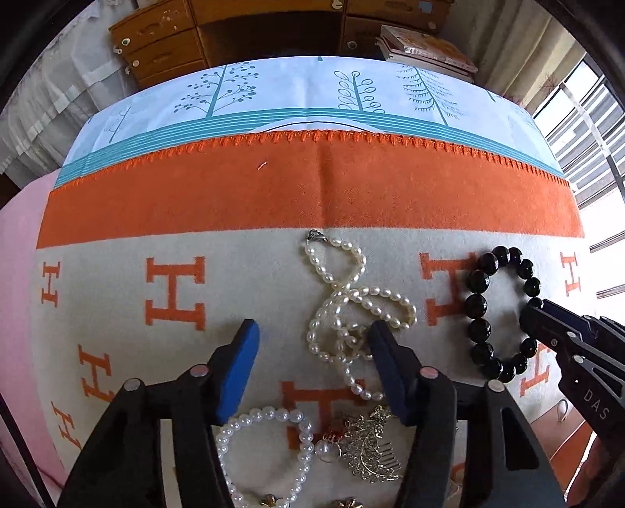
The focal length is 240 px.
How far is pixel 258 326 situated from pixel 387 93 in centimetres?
21.5

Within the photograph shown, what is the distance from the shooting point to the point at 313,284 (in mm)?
128

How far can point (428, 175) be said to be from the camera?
14.6cm

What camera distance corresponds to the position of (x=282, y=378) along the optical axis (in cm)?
11.7

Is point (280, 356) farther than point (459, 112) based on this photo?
No

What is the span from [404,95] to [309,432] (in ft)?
0.888

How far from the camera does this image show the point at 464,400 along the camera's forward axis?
2.46 inches

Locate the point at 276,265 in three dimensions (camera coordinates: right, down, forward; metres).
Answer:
(-0.019, 0.000, 0.130)

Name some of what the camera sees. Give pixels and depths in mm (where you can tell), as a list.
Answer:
- white pearl bracelet (266, 449)
- white pearl necklace (342, 296)
- gold leaf brooch (370, 446): 102 mm
- wooden desk (274, 24)

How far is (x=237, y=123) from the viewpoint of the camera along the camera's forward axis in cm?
15.6

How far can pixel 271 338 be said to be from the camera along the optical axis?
121 millimetres

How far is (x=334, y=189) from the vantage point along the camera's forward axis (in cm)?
14.1

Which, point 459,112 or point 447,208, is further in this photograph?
point 459,112

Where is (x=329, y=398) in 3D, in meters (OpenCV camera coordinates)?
(0.010, 0.071, 0.114)

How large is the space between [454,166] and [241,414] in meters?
0.221

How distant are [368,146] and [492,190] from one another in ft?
0.356

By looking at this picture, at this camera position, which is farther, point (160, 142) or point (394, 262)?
point (160, 142)

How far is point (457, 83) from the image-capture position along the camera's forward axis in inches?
7.23
